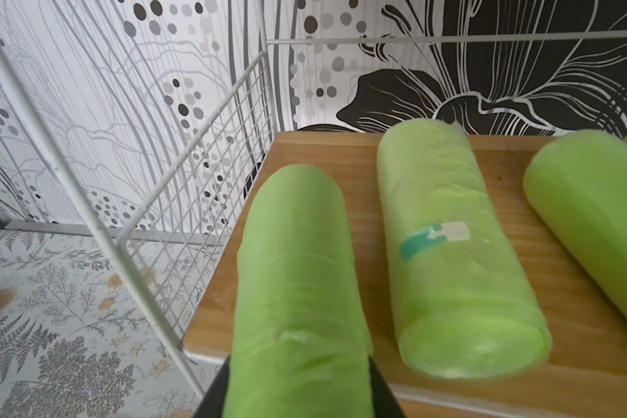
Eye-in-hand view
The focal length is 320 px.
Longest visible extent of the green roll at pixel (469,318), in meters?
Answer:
0.128 meters
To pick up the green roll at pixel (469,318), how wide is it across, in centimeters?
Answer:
5.0 centimeters
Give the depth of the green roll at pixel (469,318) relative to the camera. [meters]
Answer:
0.110 meters
